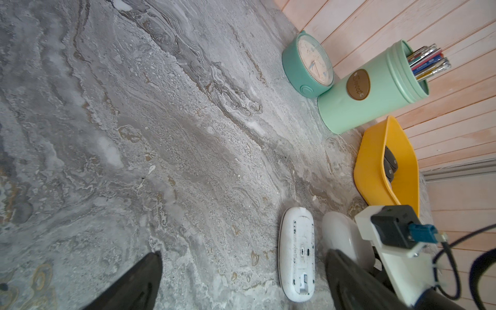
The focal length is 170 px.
Relative to the jaws and in their own frame, the green clock at (307,66) is 12.3 cm to the right, 8.6 cm up and 31.0 cm forward.
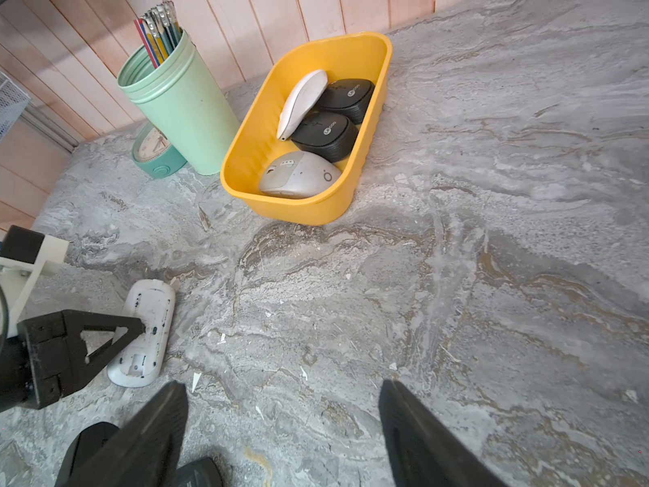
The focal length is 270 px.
Relative to the jaws and in their own frame, the grey mouse at (299,175) is 1.3 cm to the right, 1.0 cm up and 25.0 cm forward.
